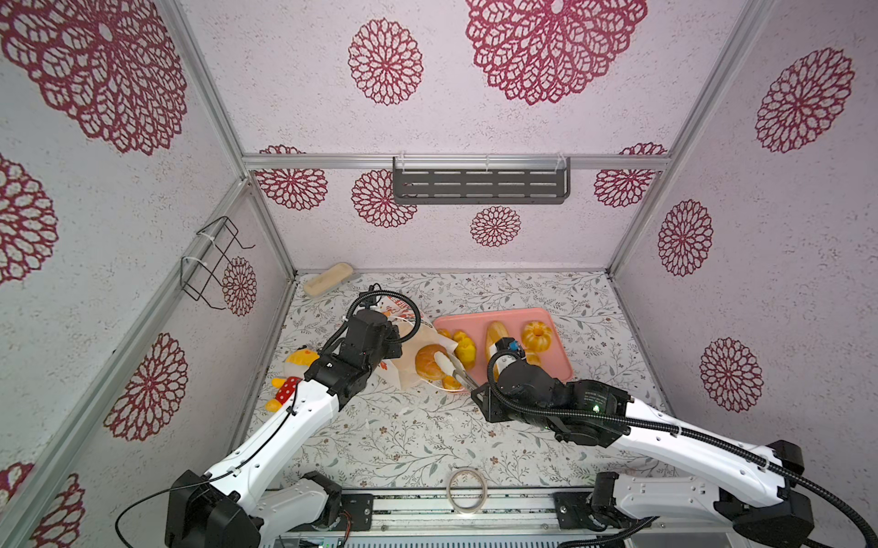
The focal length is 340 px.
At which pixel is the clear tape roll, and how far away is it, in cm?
(463, 511), 75.4 cm
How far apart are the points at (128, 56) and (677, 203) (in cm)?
129.0
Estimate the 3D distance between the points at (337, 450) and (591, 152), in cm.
104.4
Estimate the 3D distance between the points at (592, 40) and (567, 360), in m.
0.793
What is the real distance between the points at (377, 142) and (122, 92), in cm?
51.2
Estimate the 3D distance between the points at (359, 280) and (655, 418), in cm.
97.8
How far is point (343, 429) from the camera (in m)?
0.878
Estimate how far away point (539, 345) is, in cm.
100.7
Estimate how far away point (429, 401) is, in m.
0.929
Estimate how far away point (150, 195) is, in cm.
66.7
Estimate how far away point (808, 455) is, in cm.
62.8
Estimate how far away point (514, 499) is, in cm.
78.4
